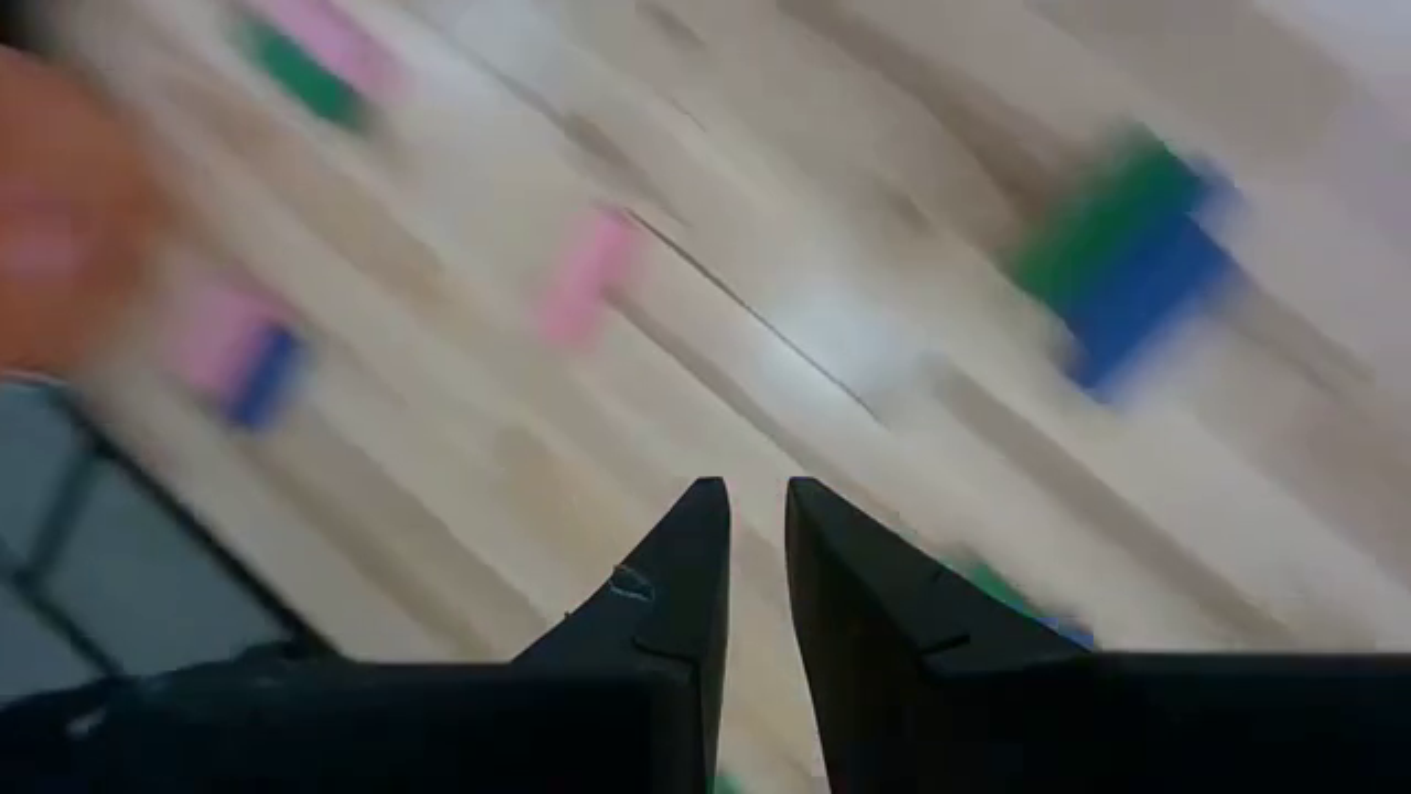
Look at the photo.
Considering only width, is the blue block at column 1178, row 265 too wide to pass between fingers opened to 20mm? Return JSON.
=> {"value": true}
If the green block at column 1149, row 186 had to go to where the blue block at column 1178, row 265 is, what would the move be in the camera's left/right, up/down and forward/back directions? Report lengths in mm. Roughly is fine. Use signs: + is left and down and forward. Return JSON.
=> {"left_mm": -13, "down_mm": 32, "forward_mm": 2}
